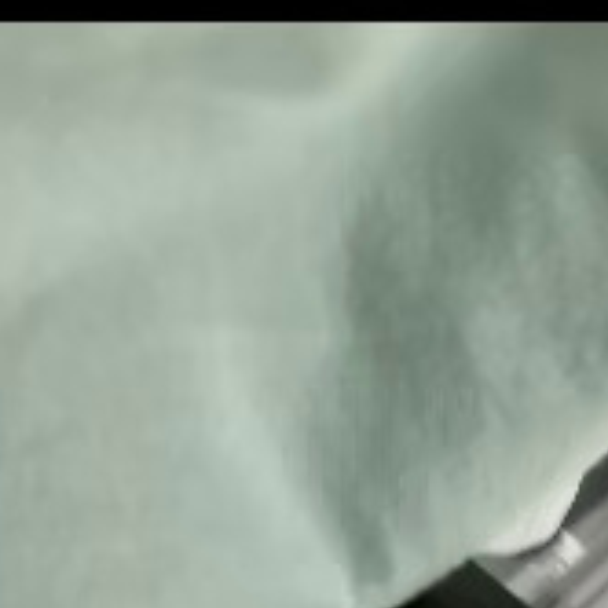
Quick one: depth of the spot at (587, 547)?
0.399 m
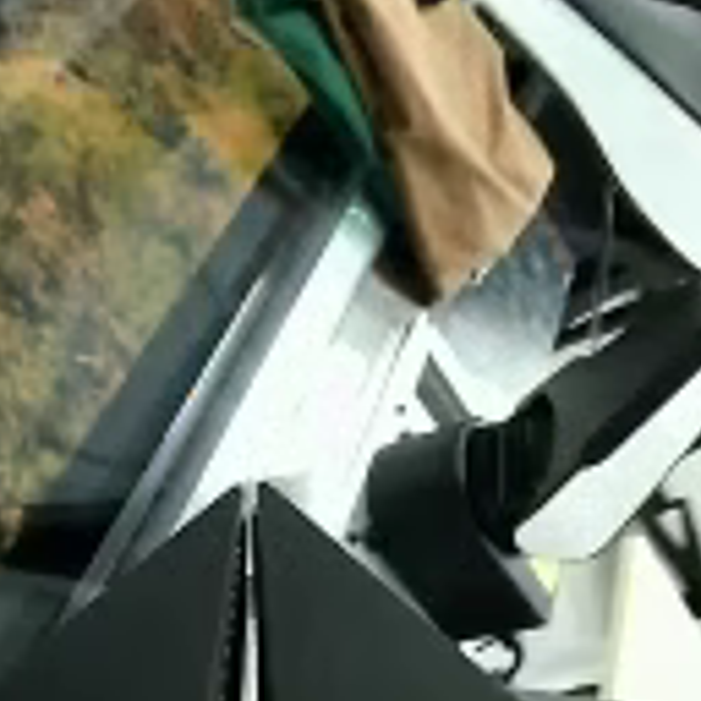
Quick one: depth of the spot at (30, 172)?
0.709 m
